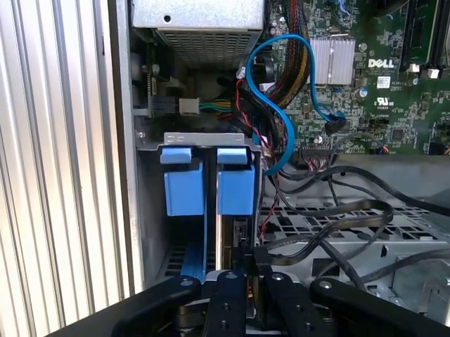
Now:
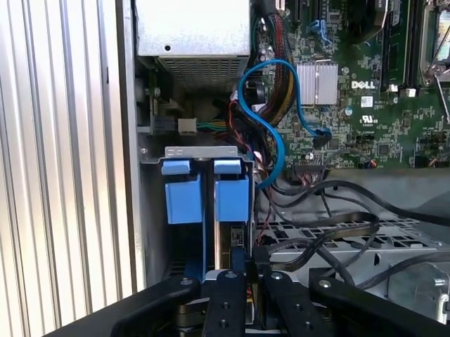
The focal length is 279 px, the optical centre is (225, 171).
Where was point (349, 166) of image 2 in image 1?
[359, 151]
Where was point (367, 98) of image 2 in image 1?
[384, 78]
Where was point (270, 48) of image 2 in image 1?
[281, 19]
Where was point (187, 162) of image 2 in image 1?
[188, 150]
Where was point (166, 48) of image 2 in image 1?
[166, 18]
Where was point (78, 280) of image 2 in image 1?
[77, 259]
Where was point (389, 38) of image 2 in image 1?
[415, 10]
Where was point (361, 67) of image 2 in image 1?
[381, 44]
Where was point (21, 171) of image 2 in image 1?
[14, 148]
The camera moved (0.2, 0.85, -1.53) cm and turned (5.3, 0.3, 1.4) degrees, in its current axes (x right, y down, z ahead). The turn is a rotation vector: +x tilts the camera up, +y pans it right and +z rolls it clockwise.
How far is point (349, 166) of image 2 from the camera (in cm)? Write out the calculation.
Same point in image 1: (359, 151)
Lens distortion: small
Corrected for the turn = (359, 151) rotated by (-5.3, -0.3, -1.4) degrees = (357, 174)
Shift in x = 357 - 349 = 8 px, too small to triangulate
Depth ≈ 31.0 cm
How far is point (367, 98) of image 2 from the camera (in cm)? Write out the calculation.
Same point in image 1: (384, 78)
Lens distortion: small
Corrected for the turn = (384, 78) rotated by (-5.3, -0.3, -1.4) degrees = (376, 102)
Shift in x = 376 - 367 = 9 px, too small to triangulate
Depth ≈ 29.9 cm
